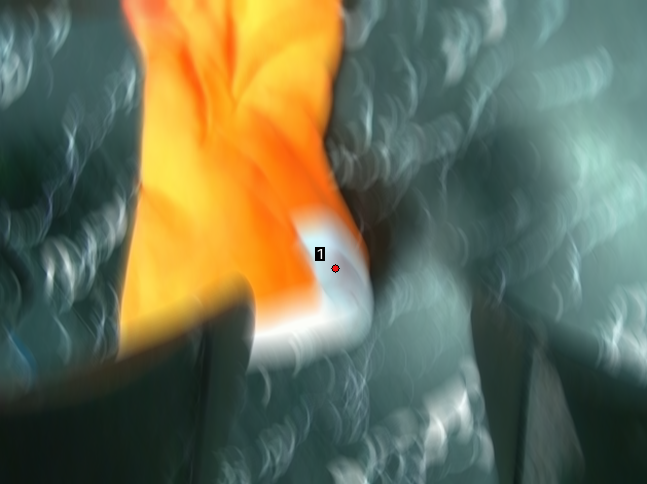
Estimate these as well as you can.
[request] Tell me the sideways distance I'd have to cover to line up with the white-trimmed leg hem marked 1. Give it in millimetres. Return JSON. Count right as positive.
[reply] {"right_mm": -9}
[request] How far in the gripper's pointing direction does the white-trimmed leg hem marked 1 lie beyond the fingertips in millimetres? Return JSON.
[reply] {"value_mm": 15}
